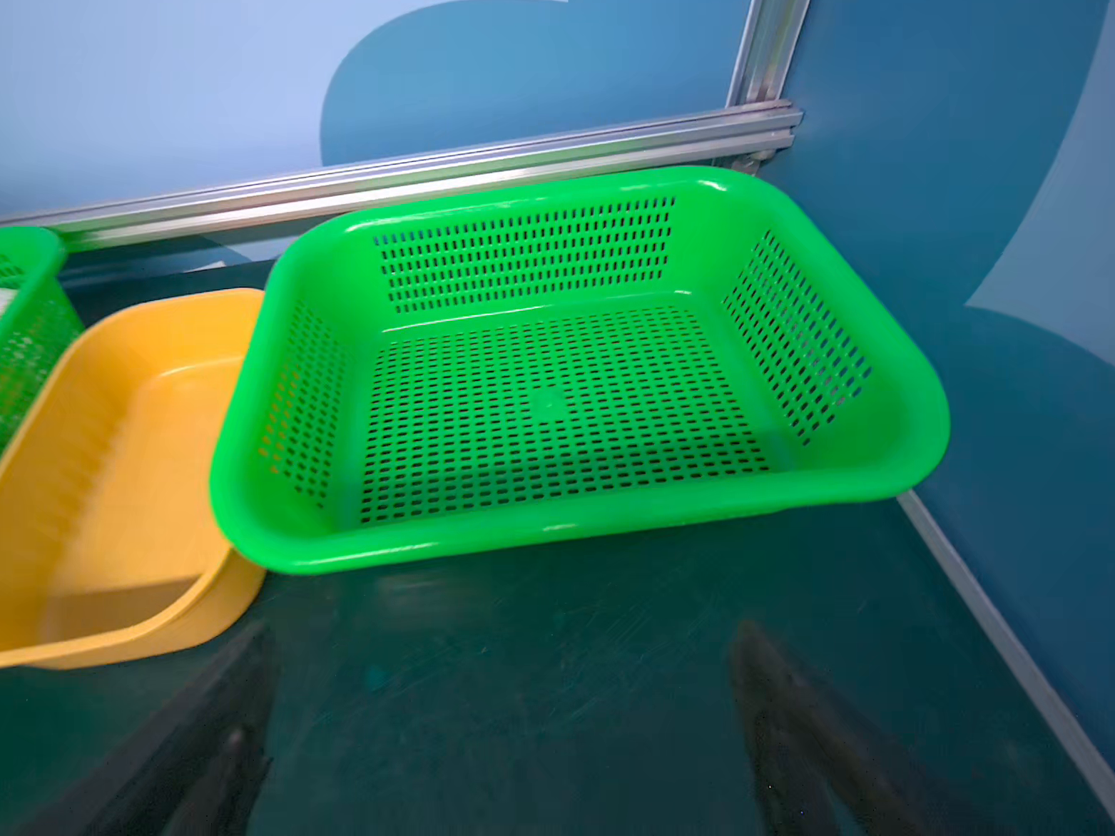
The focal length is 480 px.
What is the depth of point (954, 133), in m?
0.27
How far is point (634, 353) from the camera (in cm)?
39.4
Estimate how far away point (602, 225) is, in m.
0.39
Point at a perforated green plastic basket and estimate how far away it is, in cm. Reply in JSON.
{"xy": [599, 356], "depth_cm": 39.6}
